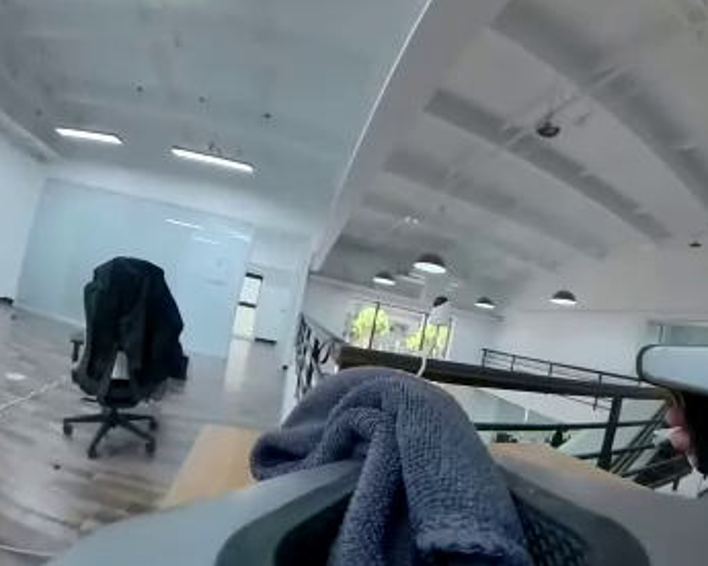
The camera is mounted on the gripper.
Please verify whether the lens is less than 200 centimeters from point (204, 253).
no
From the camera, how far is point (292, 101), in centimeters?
about 384.7 centimeters
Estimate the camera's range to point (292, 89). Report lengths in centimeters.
about 359.9 centimeters
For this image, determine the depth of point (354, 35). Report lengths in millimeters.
about 2589 millimeters
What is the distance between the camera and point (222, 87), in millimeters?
about 3760 millimeters
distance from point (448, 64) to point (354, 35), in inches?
about 84.1 inches
